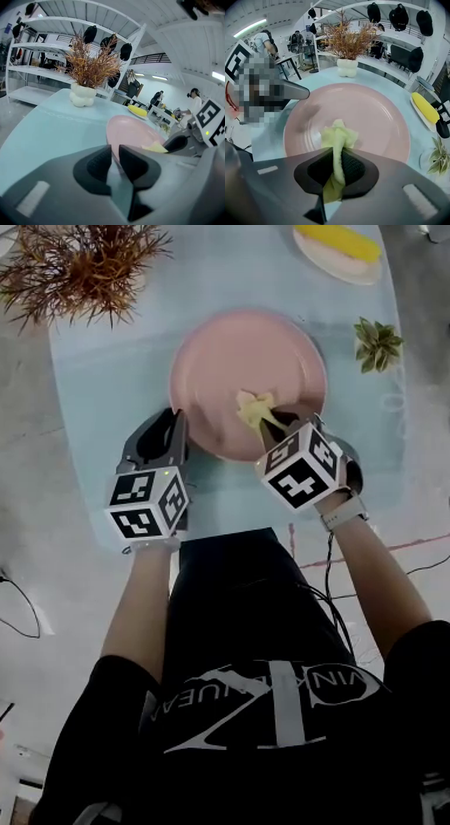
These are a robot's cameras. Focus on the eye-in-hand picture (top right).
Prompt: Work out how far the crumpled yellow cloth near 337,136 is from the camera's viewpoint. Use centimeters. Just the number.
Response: 10.0

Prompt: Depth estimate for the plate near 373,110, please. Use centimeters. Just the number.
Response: 16.1

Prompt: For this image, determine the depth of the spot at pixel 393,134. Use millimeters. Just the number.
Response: 114

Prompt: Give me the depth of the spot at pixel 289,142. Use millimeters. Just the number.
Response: 97

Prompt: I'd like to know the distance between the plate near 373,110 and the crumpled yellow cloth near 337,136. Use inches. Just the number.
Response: 4.7

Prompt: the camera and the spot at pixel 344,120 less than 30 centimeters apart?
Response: yes

